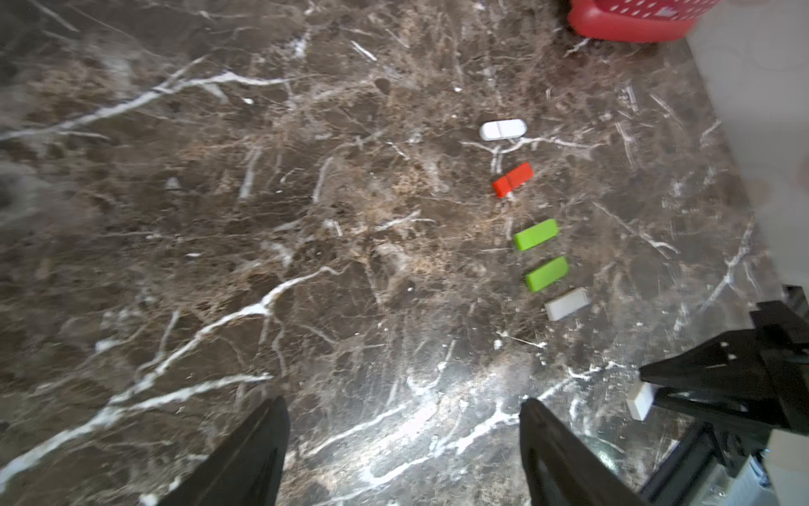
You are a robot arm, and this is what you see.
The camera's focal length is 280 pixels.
(1) fingers to the plain white drive located at <567, 303> how far
Solution: about 28.4 centimeters
(2) fingers to the usb drive located at <639, 401> how far
Solution: about 28.2 centimeters
